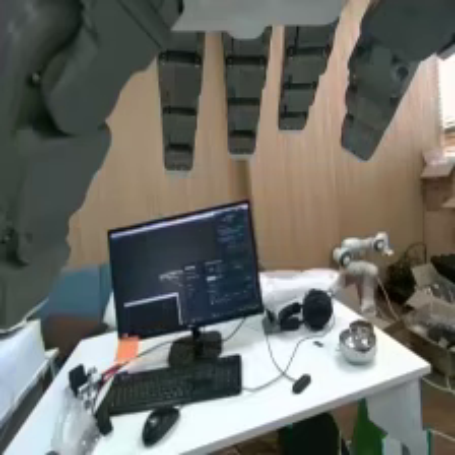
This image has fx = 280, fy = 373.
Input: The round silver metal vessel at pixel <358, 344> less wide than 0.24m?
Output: yes
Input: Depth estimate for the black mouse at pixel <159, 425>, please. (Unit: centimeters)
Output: approximately 69.5cm
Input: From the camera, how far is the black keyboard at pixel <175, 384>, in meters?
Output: approximately 0.859m
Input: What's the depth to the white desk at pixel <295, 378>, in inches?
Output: approximately 32.3in
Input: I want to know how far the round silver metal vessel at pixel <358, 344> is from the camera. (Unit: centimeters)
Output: approximately 83.6cm
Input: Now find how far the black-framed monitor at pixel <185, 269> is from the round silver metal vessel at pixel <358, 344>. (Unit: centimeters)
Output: approximately 59.9cm
